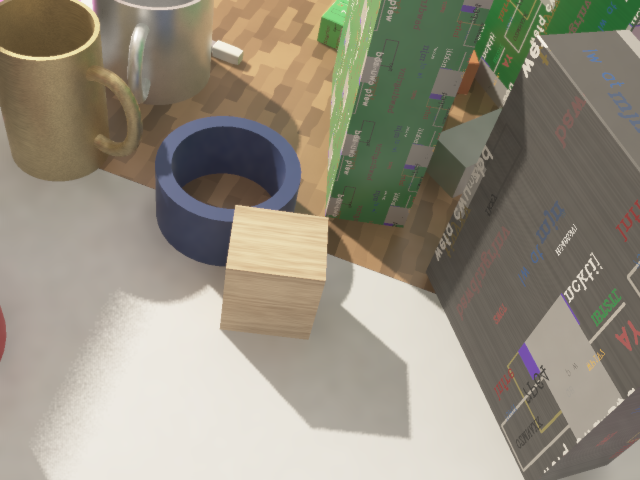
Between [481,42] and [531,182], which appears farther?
[481,42]

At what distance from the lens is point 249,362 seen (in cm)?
44.7

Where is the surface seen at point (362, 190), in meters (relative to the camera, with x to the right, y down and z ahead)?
(0.030, -0.035, 0.506)

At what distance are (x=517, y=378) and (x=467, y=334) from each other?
0.056 meters

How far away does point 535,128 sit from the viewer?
14.55 inches

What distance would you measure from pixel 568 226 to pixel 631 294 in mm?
49

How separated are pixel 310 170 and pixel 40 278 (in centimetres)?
21.2

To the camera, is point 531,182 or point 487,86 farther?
point 487,86

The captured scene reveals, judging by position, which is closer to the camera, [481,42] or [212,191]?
[212,191]

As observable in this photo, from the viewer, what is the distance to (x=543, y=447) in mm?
404

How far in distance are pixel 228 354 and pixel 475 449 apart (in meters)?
0.161

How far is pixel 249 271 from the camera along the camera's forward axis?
0.409 metres

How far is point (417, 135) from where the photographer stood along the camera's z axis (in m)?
0.464

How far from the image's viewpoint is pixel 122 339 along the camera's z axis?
1.453 feet

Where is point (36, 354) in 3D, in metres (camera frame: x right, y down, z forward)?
(-0.168, 0.068, 0.428)

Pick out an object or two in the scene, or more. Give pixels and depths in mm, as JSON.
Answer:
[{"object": "mug", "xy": [59, 90], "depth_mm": 451}]

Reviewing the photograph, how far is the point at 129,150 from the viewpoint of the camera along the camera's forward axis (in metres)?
0.491

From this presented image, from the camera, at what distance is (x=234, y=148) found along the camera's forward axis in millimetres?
521
